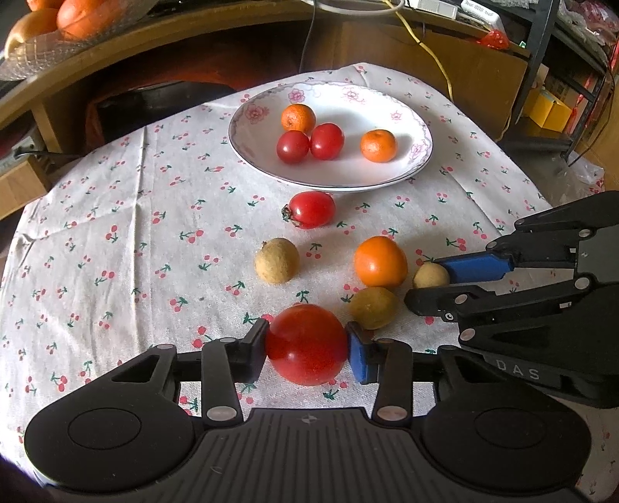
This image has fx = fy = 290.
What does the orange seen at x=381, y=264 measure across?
3.3 cm wide.
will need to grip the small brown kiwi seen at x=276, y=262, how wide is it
About 2.8 cm, judging by the image.
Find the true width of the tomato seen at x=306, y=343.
It measures about 3.7 cm.
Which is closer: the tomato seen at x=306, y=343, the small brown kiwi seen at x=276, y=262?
That's the tomato.
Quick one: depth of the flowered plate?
28.5 cm or so.
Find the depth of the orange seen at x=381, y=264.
Depth: 16.8 cm.
